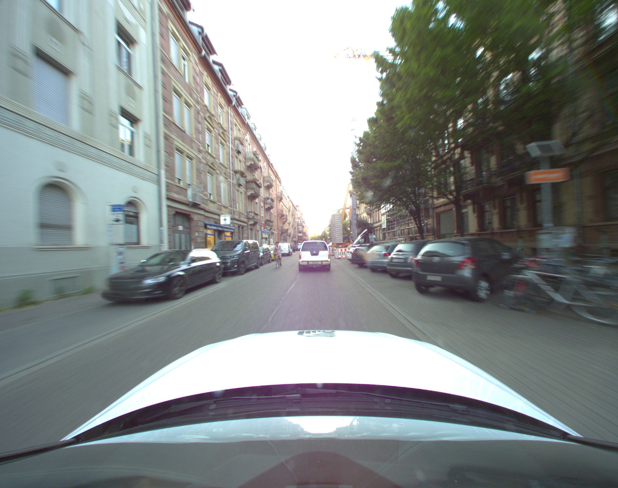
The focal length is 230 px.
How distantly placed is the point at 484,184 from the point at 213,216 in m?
20.4

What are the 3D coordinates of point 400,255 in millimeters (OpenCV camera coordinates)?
(3456, 513, 9141)

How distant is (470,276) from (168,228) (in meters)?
13.3

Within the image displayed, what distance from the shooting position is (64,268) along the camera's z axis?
7.20 m

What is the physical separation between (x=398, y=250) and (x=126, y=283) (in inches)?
357

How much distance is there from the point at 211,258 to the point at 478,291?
885 cm

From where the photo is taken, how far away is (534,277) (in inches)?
173

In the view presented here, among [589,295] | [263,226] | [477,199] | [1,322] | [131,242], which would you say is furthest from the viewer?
[263,226]

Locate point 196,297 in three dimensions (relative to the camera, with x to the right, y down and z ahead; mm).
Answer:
(-3398, 1595, 6740)

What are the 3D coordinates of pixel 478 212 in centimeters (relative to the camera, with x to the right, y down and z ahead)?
(1208, -220, 1691)

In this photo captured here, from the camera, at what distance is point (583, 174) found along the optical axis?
10336 millimetres

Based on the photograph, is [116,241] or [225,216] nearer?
[116,241]

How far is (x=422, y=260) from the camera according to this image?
245 inches

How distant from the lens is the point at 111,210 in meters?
8.62

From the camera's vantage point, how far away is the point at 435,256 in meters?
5.94

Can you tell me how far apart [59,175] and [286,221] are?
1897 inches

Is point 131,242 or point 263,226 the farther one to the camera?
point 263,226

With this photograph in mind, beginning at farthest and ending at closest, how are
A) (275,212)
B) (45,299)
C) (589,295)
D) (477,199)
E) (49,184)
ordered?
(275,212) → (477,199) → (49,184) → (45,299) → (589,295)

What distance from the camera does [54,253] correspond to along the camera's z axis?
6975mm

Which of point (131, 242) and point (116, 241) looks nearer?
point (116, 241)

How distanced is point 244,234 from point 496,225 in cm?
2189

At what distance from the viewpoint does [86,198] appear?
26.6ft

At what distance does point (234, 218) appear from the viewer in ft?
72.7
